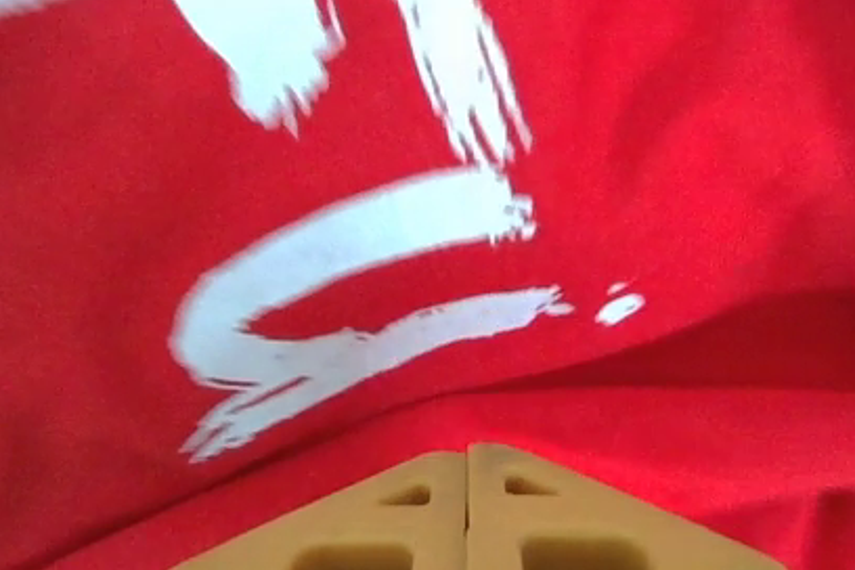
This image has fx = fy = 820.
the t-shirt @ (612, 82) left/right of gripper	right
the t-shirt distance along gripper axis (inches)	1.5
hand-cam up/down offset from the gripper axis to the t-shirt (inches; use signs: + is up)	1.4
